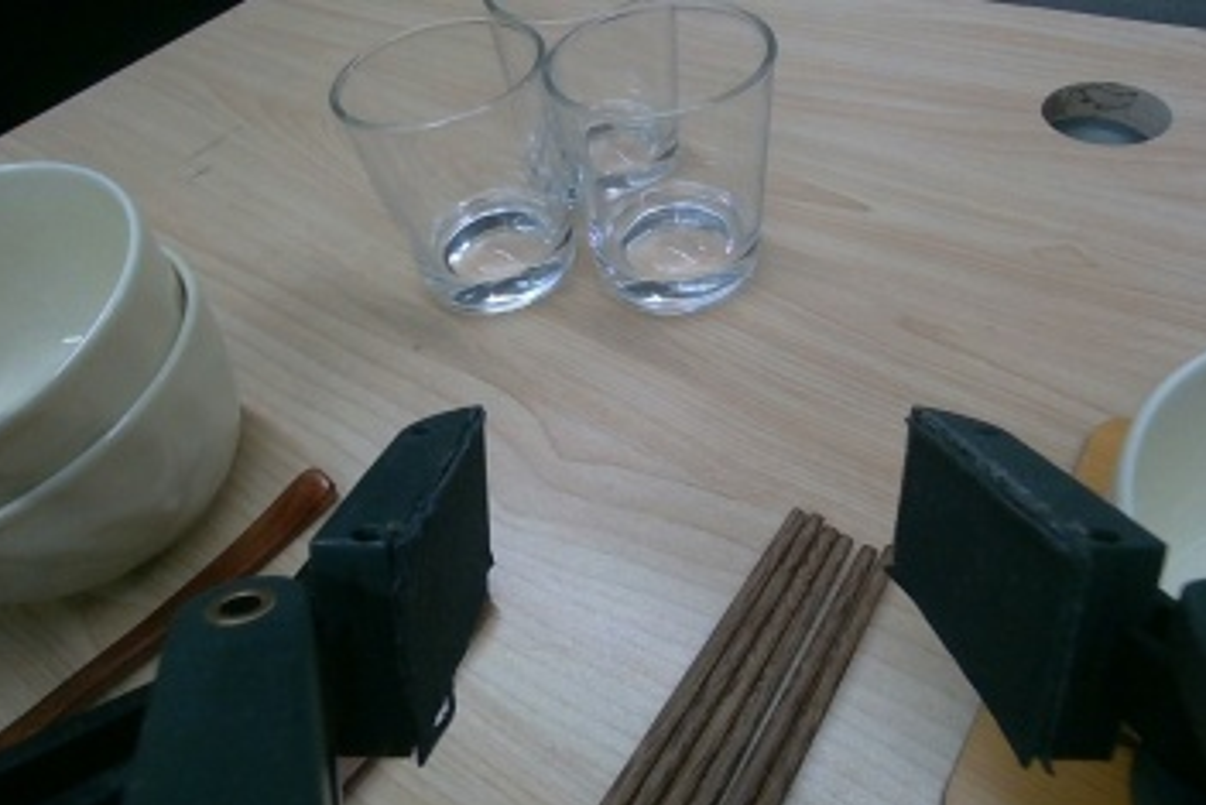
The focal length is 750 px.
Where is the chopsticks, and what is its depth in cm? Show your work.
Location: (755, 676)
Endpoints: (699, 656), (813, 731)
Size in the image = √((813 − 699)² + (731 − 656)²) = 136 px
Real size ≈ 3.3 cm
Distance from the camera = focal length × real size ÷ size in the image = 750 × 3.3 ÷ 136 = 18.2 cm
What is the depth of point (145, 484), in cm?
20.4
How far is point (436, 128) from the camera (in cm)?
22.6
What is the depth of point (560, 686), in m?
0.198
